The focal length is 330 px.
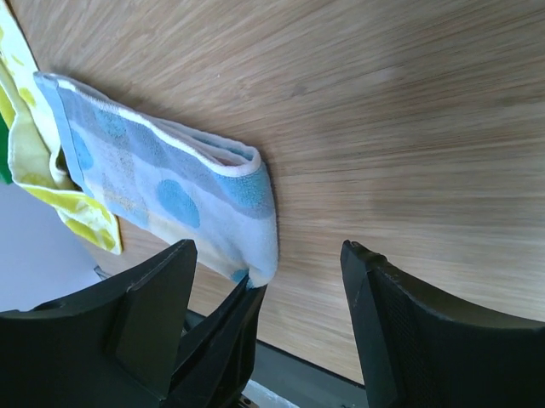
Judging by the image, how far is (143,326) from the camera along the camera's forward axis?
90 mm

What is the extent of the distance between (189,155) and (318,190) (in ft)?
0.276

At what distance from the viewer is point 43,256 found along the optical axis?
0.720m

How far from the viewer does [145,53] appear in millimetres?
203

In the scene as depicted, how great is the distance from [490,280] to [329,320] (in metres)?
0.130

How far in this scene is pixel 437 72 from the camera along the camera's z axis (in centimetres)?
11.1

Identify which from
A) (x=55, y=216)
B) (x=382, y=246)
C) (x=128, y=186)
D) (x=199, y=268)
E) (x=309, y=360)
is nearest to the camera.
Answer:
(x=382, y=246)

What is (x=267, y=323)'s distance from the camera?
329 mm

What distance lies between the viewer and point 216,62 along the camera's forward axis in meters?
0.171

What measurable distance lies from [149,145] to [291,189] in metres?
0.111

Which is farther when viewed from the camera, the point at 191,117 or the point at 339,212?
the point at 191,117

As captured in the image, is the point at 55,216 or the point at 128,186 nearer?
the point at 128,186

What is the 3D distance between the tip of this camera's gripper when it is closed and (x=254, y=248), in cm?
7.7

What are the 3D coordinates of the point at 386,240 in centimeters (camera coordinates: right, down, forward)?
(5.7, 1.9, 16.9)

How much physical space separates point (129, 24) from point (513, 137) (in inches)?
8.06

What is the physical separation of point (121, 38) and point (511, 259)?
0.243 metres

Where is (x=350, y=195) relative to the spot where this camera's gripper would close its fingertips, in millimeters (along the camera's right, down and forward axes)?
(41, -22, 17)

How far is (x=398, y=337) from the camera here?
0.084 metres

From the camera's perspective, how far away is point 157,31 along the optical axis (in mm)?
185

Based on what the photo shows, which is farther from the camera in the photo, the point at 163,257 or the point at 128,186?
the point at 128,186

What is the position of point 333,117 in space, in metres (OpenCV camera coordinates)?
(0.026, -0.038, 0.147)

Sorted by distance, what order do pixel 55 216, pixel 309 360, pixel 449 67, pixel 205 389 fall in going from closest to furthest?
pixel 449 67 → pixel 205 389 → pixel 309 360 → pixel 55 216

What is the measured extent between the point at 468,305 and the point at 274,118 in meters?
0.122

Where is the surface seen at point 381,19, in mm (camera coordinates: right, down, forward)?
(37, -63, 112)

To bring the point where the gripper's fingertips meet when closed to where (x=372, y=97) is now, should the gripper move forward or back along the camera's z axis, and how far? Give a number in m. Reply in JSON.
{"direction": "back", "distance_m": 0.019}

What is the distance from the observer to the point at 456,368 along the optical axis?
0.193 ft

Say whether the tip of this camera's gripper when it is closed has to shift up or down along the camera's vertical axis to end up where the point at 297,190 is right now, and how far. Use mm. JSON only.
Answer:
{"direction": "up", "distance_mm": 25}
